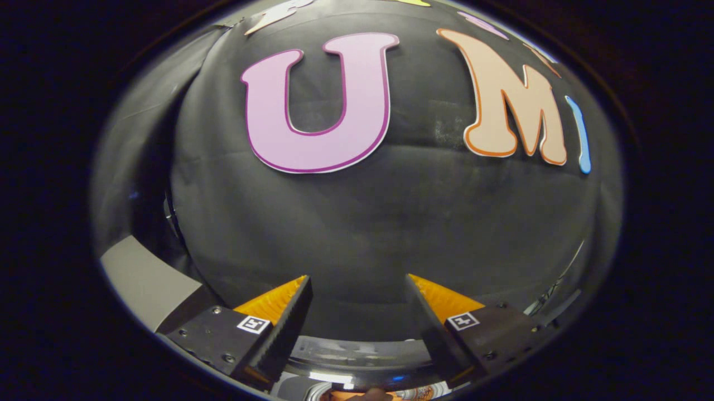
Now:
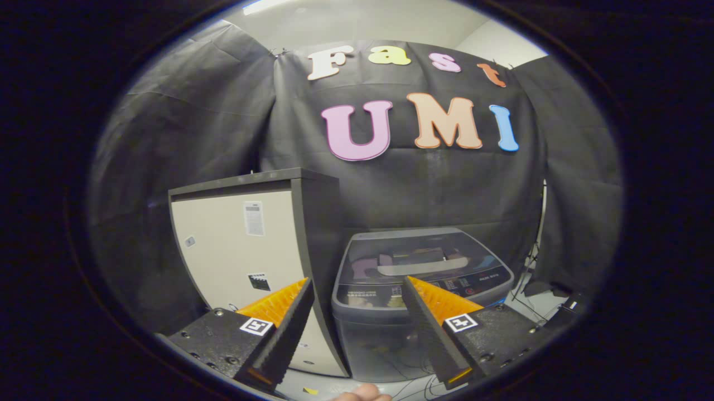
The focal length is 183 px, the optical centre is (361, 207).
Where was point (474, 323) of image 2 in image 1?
on the gripper
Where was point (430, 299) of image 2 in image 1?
on the gripper
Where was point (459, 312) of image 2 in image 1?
on the gripper
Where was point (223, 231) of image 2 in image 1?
out of view
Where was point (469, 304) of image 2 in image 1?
on the gripper
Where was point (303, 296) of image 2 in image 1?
on the gripper
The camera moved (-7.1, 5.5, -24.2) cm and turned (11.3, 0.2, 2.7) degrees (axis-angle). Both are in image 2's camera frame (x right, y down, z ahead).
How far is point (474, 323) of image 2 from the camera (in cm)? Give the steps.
In image 1: it moves with the camera, so can't triangulate
Estimated depth ~ 5.8 cm
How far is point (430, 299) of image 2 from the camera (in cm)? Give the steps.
In image 1: it moves with the camera, so can't triangulate
Estimated depth ~ 10.3 cm
